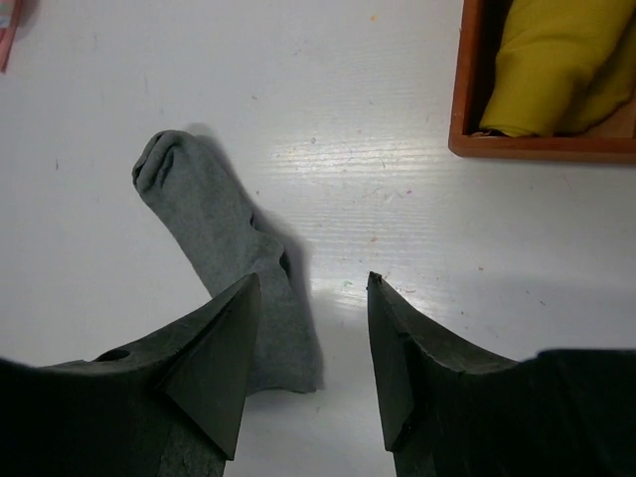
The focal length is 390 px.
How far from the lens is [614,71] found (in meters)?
0.193

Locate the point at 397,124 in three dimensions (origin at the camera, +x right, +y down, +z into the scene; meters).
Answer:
(0.048, -0.074, 0.260)

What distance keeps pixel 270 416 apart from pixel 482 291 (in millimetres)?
207

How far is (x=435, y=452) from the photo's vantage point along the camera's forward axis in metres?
0.064

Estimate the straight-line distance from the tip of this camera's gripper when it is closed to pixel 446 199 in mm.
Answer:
138

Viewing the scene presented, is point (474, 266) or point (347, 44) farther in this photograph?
point (347, 44)

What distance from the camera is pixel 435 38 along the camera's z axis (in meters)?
0.245

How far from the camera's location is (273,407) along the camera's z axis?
32.9cm

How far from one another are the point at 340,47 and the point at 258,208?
5.31 inches

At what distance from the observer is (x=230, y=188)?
0.324 m

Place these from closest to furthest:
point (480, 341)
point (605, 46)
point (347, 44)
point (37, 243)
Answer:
point (605, 46) → point (480, 341) → point (347, 44) → point (37, 243)

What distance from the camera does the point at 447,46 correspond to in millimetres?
242

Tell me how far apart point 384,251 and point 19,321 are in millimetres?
508

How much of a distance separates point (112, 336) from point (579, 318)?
1.407ft

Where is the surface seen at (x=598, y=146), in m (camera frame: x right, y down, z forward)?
(0.123, -0.040, 0.174)

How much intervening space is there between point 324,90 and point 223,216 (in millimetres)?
133

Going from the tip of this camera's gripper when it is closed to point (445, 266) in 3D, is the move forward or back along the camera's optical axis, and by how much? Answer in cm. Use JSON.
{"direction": "forward", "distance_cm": 10.5}

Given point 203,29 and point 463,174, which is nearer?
point 463,174

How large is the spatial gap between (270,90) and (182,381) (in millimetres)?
270

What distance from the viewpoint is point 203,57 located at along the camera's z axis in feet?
1.081

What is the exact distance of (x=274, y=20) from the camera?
295 millimetres

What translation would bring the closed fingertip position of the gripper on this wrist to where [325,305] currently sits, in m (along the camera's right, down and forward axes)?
(0.005, 0.034, 0.148)

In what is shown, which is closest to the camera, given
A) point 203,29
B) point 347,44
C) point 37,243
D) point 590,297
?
point 590,297

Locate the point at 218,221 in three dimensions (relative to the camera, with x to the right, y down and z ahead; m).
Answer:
(-0.092, -0.013, 0.334)

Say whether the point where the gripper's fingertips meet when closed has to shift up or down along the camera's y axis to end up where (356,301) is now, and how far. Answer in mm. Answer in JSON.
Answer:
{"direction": "down", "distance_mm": 29}

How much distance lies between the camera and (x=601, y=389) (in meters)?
0.032

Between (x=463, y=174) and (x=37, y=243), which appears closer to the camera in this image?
(x=463, y=174)
